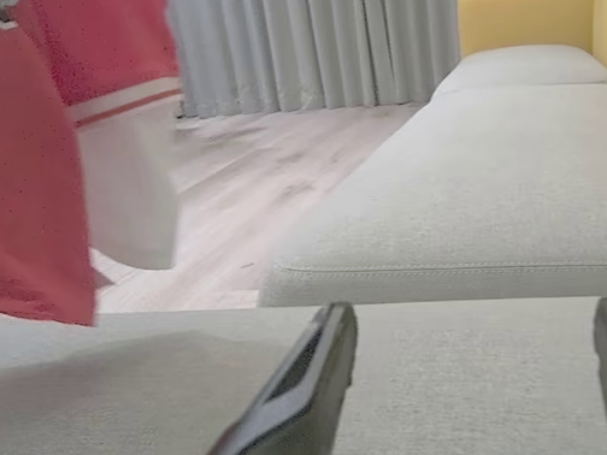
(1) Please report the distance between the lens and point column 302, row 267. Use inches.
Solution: 25.6 in
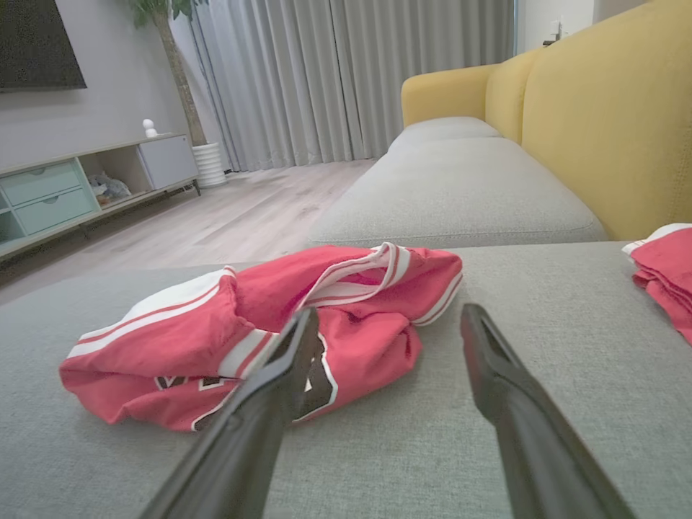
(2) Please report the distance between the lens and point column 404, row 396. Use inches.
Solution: 8.6 in
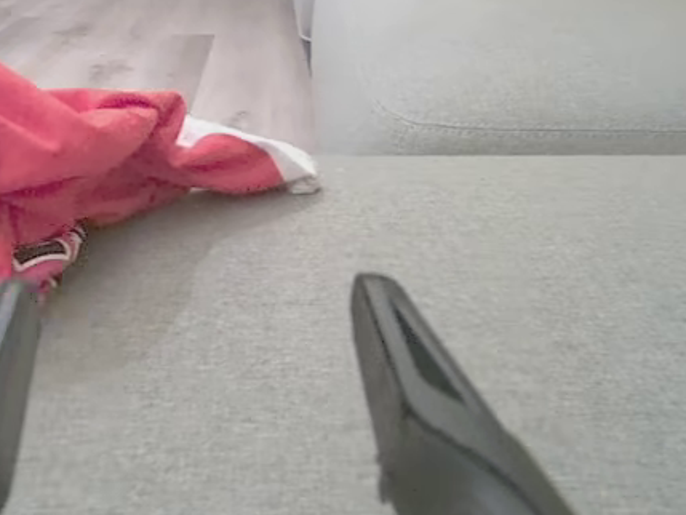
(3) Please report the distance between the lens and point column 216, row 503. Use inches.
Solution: 8.7 in
